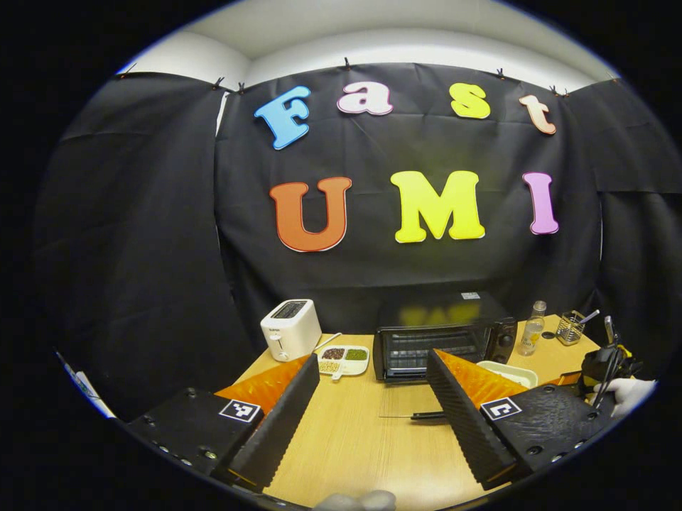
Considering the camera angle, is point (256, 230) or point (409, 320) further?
point (256, 230)

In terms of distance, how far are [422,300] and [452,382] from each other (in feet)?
1.579

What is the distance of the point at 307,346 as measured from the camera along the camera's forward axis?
1.974ft

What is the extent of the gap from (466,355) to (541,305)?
0.245m

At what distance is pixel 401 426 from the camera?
314 mm

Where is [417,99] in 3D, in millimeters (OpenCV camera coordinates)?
(264, -699, 645)

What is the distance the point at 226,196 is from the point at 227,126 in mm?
374

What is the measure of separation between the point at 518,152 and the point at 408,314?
31.71 inches

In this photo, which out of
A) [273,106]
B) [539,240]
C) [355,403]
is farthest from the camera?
[273,106]

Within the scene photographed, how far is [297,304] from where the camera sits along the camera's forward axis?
2.237 ft

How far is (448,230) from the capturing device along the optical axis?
693mm

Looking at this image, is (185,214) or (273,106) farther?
(273,106)

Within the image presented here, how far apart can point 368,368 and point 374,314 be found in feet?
0.857

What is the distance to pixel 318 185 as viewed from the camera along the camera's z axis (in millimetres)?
763

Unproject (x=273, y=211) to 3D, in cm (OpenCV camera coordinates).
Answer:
(-25.1, -18.4, 79.9)

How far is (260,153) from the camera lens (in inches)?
30.14

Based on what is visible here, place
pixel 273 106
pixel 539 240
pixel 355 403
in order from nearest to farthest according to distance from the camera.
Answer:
pixel 355 403
pixel 539 240
pixel 273 106

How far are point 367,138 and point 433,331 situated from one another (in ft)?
2.386

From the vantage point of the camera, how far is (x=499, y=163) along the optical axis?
618 mm

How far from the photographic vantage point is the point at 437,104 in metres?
0.632

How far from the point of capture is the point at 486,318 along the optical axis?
38.6 centimetres

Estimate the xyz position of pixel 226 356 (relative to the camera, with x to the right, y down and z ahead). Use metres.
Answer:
(-0.466, 0.437, 0.726)

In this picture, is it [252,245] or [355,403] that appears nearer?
[355,403]
